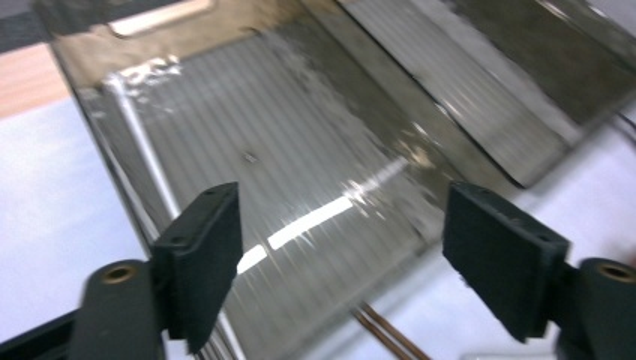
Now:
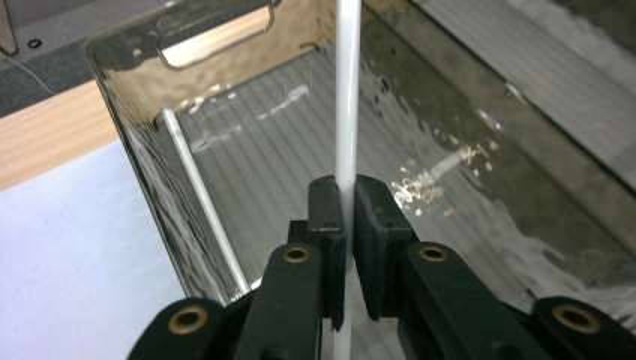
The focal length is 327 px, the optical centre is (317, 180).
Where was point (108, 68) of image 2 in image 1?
[56, 29]
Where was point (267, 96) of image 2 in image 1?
[209, 70]
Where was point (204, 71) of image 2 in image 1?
[150, 43]
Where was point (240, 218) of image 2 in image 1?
[180, 171]
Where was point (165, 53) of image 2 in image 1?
[112, 22]
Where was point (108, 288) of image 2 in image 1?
[49, 231]
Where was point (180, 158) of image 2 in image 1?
[124, 118]
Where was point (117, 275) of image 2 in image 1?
[58, 219]
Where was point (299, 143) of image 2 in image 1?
[236, 111]
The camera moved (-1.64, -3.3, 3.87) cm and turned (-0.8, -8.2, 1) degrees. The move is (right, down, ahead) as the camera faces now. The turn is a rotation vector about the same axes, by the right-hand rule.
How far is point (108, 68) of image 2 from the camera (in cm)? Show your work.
In image 1: (56, 29)
Lens distortion: small
With the camera's turn undone = (56, 29) rotated by (0.8, 8.2, -1) degrees = (122, 42)
Shift in y = 42 - 68 = -26 px
Pixels from centre = 42 - 180 = -138 px
Depth = (focal length * move down - pixels from centre * move ahead) / shift = (327 * (-3.3) - (-138) * 3.87) / (-26) = (-1079.1 - (-534.06)) / (-26) = -545.04 / (-26) = 21.0 cm
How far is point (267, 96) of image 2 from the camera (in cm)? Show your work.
In image 1: (209, 70)
Lens distortion: small
With the camera's turn undone = (209, 70) rotated by (0.8, 8.2, -1) degrees = (257, 70)
Shift in y = 70 - 96 = -26 px
Pixels from centre = 70 - 180 = -110 px
Depth = (focal length * move down - pixels from centre * move ahead) / shift = (327 * (-3.3) - (-110) * 3.87) / (-26) = (-1079.1 - (-425.7)) / (-26) = -653.4 / (-26) = 25.1 cm
